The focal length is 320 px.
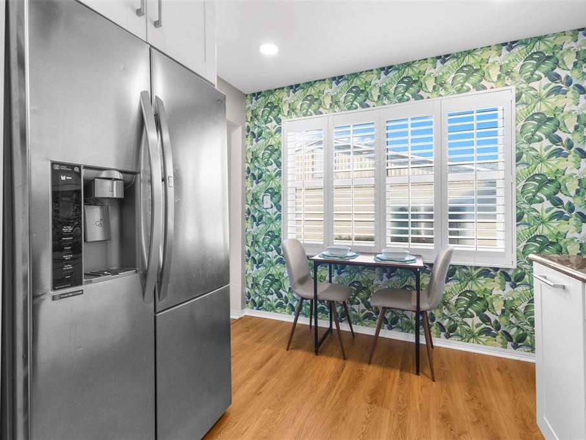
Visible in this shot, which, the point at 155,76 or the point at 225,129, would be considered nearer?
the point at 155,76

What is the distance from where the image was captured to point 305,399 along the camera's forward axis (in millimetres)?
2082

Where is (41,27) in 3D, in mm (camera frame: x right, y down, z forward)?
(-733, -561, 937)

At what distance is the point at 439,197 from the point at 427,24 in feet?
4.45

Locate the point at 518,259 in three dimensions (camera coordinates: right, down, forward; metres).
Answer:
(1.83, 0.32, 2.59)

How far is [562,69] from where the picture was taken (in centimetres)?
244

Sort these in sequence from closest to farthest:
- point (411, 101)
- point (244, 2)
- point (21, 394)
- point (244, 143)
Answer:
1. point (21, 394)
2. point (244, 2)
3. point (411, 101)
4. point (244, 143)

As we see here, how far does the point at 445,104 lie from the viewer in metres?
2.78

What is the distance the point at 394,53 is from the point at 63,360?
3019 millimetres

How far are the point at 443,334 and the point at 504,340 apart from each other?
0.46 m

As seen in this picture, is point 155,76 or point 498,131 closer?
point 155,76

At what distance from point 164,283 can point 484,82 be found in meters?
2.89

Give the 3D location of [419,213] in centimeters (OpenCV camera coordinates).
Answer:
(115, -6, 288)

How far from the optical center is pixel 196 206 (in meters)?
1.53

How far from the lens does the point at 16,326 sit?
90cm

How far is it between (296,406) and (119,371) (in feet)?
4.01

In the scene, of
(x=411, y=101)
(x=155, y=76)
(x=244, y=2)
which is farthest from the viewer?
(x=411, y=101)

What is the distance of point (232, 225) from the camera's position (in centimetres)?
370

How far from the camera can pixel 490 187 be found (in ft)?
8.65

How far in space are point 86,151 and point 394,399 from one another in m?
2.17

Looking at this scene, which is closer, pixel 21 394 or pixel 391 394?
pixel 21 394

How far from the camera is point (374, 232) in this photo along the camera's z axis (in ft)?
10.1

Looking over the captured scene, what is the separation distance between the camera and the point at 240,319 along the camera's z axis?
358cm
